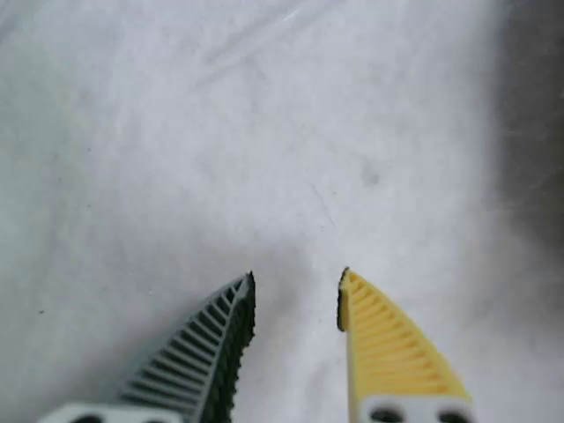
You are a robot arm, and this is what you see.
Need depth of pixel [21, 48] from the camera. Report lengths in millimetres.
About 161 millimetres
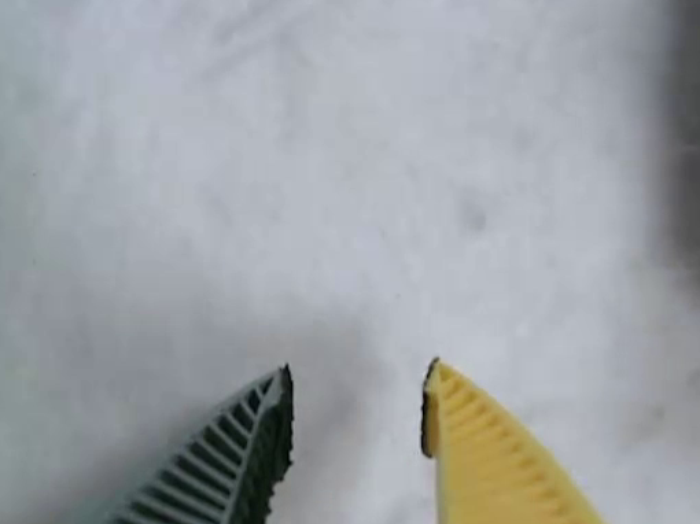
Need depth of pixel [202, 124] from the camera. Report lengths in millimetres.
About 158 millimetres
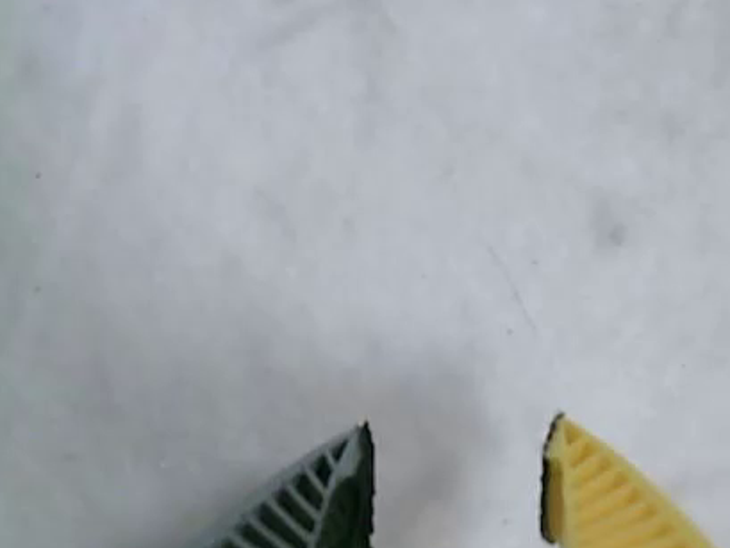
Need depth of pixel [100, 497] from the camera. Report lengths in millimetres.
About 150 millimetres
